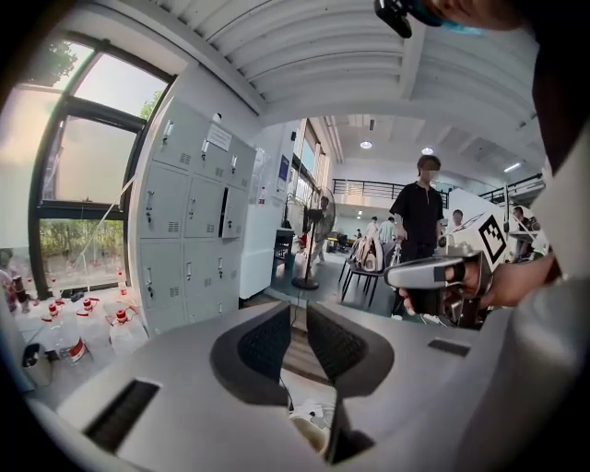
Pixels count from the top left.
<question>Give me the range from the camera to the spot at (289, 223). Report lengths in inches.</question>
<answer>120.0 in</answer>
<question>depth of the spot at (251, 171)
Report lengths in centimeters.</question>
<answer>131.2 cm</answer>
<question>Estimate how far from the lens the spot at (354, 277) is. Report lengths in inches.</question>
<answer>103.9 in</answer>
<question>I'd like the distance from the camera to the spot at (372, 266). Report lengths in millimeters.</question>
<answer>1512 mm</answer>
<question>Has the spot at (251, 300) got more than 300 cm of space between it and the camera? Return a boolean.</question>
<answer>false</answer>
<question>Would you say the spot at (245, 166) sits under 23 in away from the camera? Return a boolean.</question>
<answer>false</answer>
